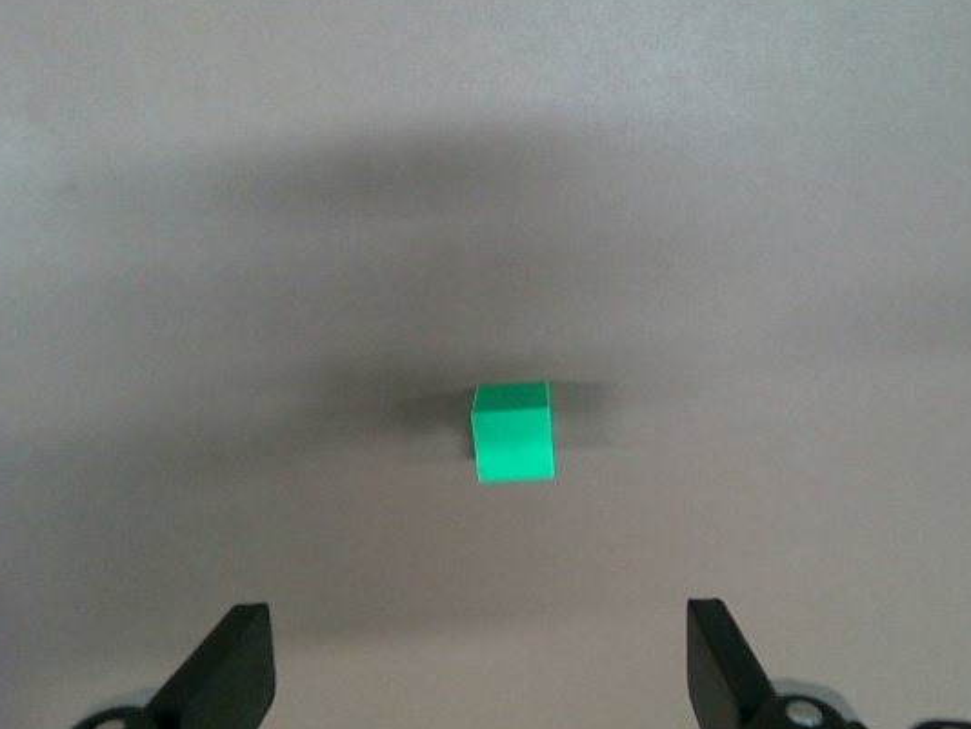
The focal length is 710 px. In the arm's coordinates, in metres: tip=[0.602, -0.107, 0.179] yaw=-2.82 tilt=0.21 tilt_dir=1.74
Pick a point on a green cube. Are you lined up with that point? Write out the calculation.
Green cube: at (510, 413)
Going straight down, the gripper lands at: (513, 356)
Error right in the picture ≈ 0.000 m
Error up in the picture ≈ -0.017 m
Picture right, in the arm's axes = (cos(yaw), sin(yaw)) = (cos(-2.82), sin(-2.82)) = (-0.949, -0.316)
Picture up, in the arm's axes = (-sin(yaw), cos(yaw)) = (0.316, -0.949)
Move = error right × picture right + error up × picture up = 0.000 × (-0.949, -0.316) + (-0.017) × (0.316, -0.949) = (-0.005, 0.016) m
Goal = tip + move = (0.602, -0.107) + (-0.005, 0.016) = (0.597, -0.091) m
Distance to move = √((-0.005)² + 0.016²) = 0.017 m
Lined up (within 0.02 m)? 0.017 < 0.02, so yes
